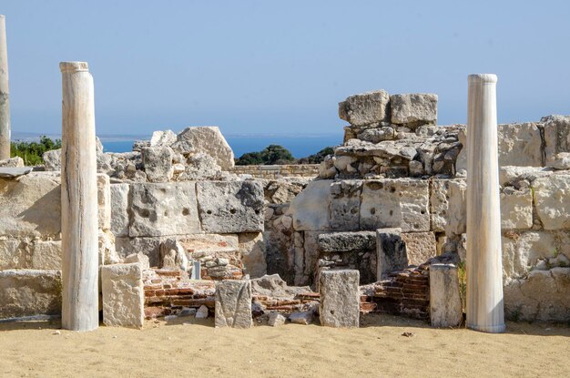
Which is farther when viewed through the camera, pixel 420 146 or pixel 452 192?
pixel 420 146

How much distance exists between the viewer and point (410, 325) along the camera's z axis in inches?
367

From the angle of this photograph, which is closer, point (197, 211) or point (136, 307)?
point (136, 307)

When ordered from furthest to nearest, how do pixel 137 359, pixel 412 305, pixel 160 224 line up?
pixel 160 224 → pixel 412 305 → pixel 137 359

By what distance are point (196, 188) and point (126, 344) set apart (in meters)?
4.64

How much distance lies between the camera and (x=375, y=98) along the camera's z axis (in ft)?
48.6

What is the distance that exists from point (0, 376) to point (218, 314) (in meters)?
2.41

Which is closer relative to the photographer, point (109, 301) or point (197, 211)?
point (109, 301)

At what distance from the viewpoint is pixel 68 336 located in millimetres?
8664

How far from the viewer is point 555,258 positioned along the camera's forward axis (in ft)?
31.0

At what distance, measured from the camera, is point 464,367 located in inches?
307

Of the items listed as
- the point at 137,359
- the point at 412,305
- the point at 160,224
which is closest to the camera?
the point at 137,359

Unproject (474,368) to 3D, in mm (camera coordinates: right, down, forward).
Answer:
(1669, 1577, 7770)

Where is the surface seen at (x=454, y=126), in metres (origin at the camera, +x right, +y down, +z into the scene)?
(2.84, -1.05, 14.78)

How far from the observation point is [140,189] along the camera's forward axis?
12.5 m

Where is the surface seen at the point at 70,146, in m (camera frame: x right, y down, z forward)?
(-2.14, -0.43, 8.80)

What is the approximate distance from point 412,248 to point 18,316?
18.4ft

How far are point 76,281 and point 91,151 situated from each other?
1.31 metres

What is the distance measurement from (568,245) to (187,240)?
546cm

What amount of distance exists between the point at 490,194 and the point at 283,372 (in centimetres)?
292

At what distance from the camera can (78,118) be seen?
28.8 ft

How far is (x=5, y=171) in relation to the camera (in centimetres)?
920

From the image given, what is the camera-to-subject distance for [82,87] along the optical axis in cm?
880
